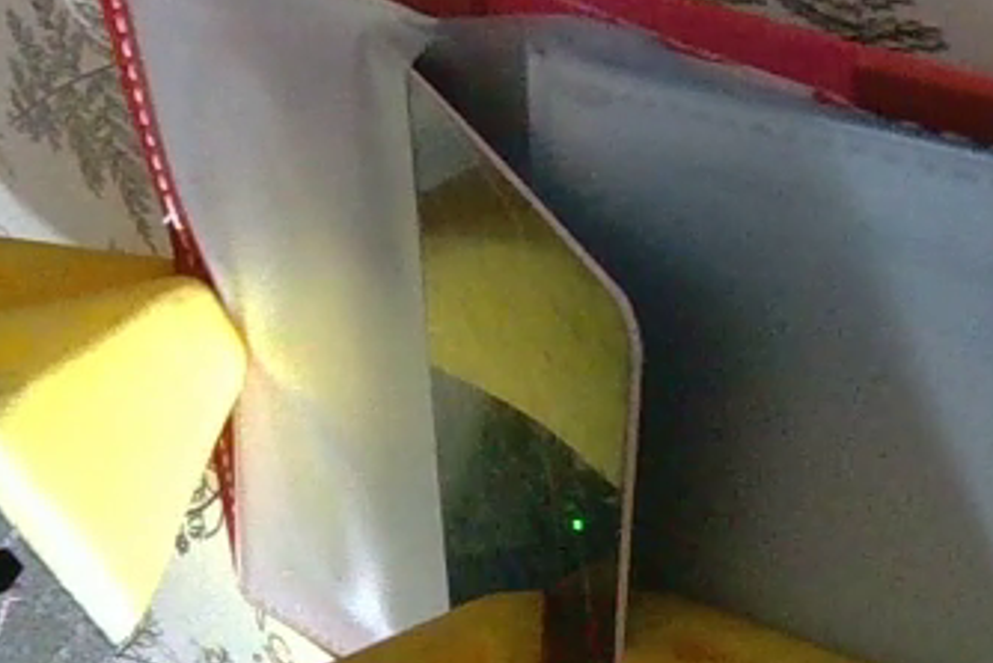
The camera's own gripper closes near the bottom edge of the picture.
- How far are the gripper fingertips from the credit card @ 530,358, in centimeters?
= 2.4
